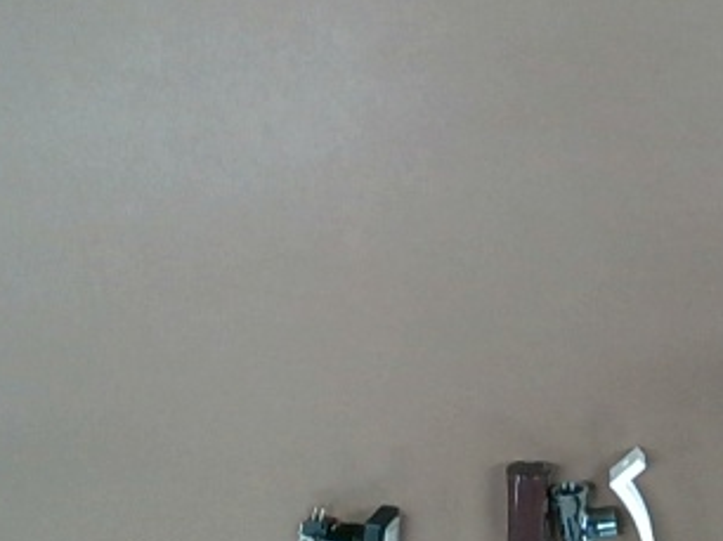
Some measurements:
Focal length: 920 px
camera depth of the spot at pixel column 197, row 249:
62.2 cm
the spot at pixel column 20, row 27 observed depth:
62.6 cm
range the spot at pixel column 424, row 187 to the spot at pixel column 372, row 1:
12.1 cm
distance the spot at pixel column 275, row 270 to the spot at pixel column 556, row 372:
19.5 cm
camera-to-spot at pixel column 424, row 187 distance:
58.8 cm
